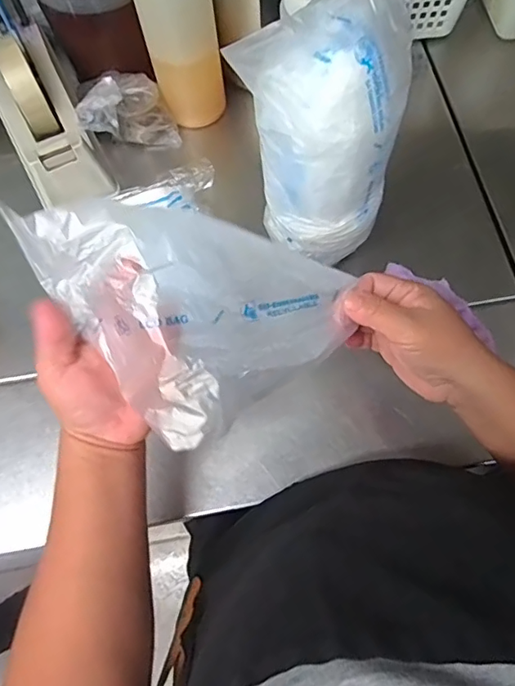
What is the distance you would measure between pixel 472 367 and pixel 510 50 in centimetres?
53.2

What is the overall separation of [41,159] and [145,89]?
5.67 inches

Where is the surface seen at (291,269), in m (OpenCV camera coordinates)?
(0.023, -0.050, 0.342)

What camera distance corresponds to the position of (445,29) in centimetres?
60.3

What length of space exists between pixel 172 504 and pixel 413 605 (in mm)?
286

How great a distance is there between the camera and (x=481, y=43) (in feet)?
2.116

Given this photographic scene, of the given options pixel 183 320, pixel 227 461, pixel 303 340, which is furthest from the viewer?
pixel 227 461

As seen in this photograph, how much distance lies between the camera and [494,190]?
81.7 centimetres

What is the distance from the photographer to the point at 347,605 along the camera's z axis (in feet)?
0.675

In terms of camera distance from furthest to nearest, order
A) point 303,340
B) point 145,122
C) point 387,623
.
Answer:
point 145,122 → point 303,340 → point 387,623

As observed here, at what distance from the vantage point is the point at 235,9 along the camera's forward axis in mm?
512

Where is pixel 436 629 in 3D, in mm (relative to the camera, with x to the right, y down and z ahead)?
(65, 103, 194)

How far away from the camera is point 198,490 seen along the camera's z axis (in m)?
0.459

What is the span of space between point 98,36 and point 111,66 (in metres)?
0.031

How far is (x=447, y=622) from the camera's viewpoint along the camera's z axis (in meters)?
0.195

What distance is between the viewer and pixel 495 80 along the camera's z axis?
2.213ft

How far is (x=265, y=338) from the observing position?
1.053ft

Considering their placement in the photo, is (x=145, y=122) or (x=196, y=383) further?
(x=145, y=122)

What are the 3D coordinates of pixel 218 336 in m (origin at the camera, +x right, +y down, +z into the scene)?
(-0.022, -0.005, 0.307)

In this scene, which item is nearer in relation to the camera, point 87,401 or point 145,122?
point 87,401

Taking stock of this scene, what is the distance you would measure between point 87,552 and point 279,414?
0.676ft

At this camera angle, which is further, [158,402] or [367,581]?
[158,402]

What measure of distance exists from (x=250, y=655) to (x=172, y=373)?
0.145 meters
